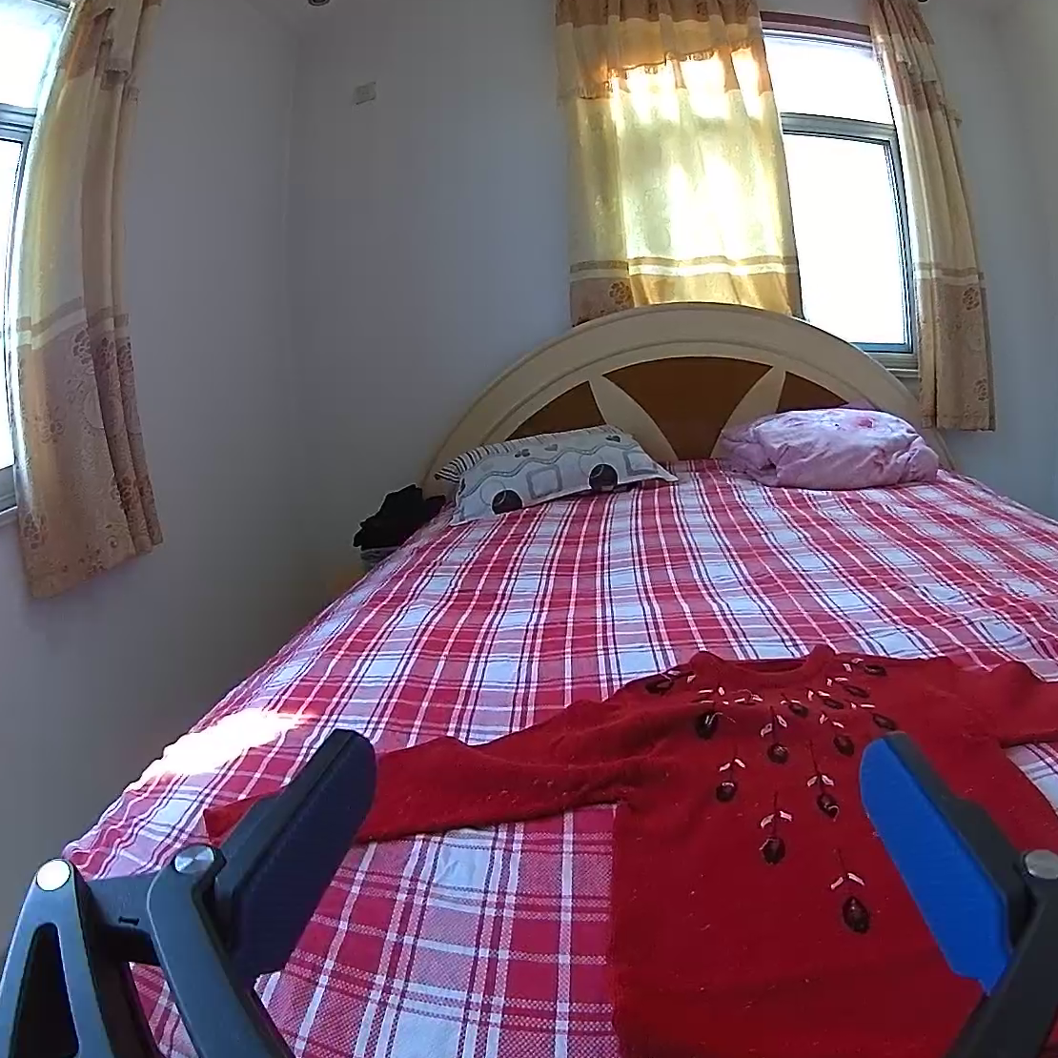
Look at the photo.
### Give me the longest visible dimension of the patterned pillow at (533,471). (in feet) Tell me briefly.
1.7ft.

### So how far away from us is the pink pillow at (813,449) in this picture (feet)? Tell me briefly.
5.0ft, roughly.

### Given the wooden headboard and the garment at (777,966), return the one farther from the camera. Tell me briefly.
Looks like the wooden headboard.

